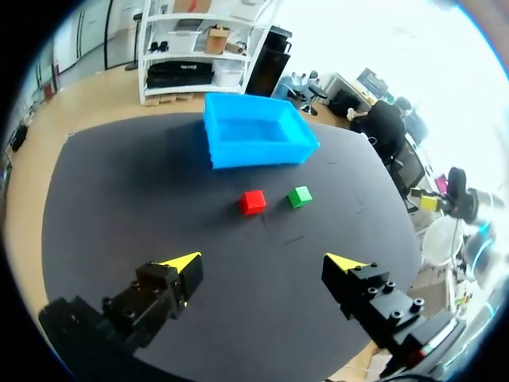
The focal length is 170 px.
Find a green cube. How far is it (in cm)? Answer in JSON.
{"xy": [300, 196], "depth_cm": 30.3}
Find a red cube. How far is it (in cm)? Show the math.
Location: (253, 201)
Opposite edges: (240, 205), (265, 200)
Span in pixels = √((265 − 240)² + (205 − 200)²) = 25 px
Real span ≈ 4.3 cm
Distance = focal length × real span ÷ span in pixels = 170 × 4.3 ÷ 25 = 29.2 cm
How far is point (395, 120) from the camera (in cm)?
116.1
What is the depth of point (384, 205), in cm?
46.6
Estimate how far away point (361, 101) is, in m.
2.158
